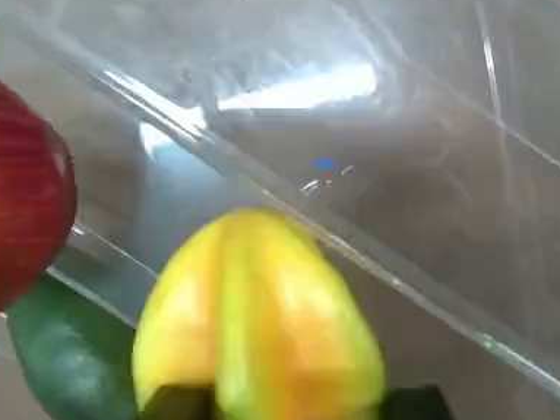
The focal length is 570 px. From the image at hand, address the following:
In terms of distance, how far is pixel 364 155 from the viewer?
11.24 inches

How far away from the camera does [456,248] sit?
286 millimetres

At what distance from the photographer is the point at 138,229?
0.305 metres

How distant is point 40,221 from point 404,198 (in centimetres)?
17.8

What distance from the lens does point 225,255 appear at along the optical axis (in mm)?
149

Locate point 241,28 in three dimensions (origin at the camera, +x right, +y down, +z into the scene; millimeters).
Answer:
(-18, -89, 284)

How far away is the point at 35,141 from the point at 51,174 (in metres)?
0.010

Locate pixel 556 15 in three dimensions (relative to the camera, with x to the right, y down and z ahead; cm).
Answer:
(13.4, -9.5, 26.5)

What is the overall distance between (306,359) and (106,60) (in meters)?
0.213

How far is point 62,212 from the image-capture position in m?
0.174

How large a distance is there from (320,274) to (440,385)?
18.7 centimetres

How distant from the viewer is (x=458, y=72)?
274 millimetres

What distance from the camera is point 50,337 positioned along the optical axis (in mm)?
229

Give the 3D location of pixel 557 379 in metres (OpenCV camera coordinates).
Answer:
(0.150, 0.092, 0.290)

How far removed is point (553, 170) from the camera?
0.275m

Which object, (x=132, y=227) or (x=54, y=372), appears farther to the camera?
(x=132, y=227)

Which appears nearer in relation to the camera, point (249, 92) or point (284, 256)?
point (284, 256)

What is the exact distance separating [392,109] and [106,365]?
17.5cm

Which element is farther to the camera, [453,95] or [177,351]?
[453,95]

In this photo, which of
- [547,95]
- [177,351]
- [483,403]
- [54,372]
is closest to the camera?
[177,351]

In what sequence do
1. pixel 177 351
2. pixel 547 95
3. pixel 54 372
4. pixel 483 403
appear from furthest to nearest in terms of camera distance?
pixel 483 403 → pixel 547 95 → pixel 54 372 → pixel 177 351

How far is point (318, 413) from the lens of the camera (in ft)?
0.454
